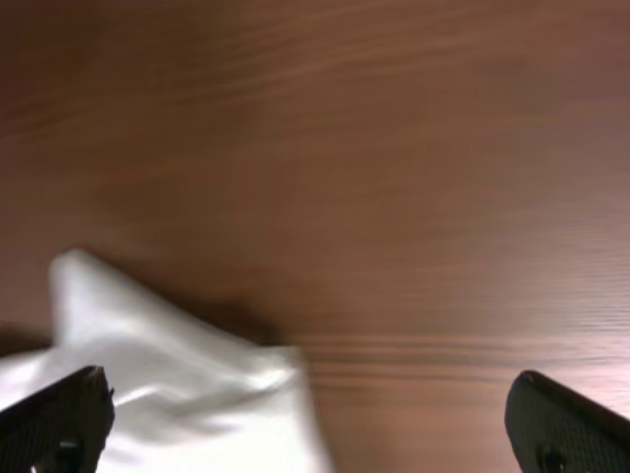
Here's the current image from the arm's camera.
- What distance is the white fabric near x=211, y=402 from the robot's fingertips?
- Roughly 20.9 centimetres.
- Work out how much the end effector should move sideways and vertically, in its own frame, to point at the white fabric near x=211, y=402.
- 6.4 centimetres to the left, then 14.5 centimetres down.
